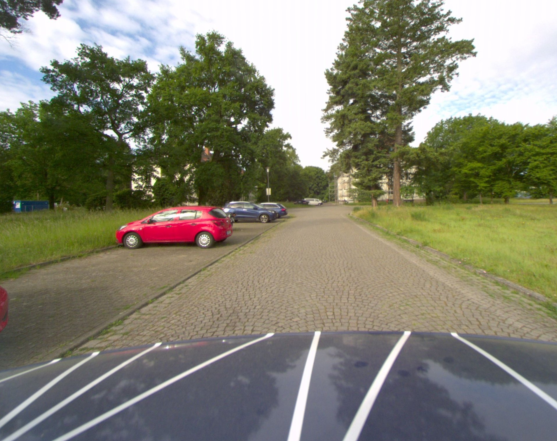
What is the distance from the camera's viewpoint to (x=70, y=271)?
26.3ft

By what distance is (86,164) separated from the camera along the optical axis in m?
27.8

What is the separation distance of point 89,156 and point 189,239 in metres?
25.1

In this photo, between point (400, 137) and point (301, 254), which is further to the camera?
point (400, 137)

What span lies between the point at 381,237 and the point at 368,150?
19972mm

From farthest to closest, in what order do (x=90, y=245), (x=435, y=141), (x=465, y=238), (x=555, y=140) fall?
(x=435, y=141) > (x=555, y=140) > (x=90, y=245) > (x=465, y=238)

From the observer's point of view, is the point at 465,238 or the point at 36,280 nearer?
the point at 36,280

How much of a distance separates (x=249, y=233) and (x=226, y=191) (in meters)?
45.6

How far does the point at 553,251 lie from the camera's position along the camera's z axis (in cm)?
637

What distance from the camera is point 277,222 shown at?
2129 cm

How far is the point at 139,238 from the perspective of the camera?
10.1m

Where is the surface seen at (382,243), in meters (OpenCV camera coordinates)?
(4.00, 0.87, 9.71)

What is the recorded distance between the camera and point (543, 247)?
22.4ft

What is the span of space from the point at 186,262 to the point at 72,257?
3.48 metres

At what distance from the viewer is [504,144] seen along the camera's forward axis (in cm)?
2777

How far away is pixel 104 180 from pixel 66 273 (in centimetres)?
3360

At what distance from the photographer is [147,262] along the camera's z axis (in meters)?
8.67

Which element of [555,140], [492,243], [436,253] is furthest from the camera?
[555,140]

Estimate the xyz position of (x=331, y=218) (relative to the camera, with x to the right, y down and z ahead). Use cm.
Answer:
(467, -15, 2213)

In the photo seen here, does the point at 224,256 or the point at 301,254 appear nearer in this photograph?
the point at 301,254

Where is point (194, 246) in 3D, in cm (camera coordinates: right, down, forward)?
(-283, 88, 1003)

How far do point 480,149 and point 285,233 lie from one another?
3284 cm

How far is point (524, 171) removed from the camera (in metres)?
28.4
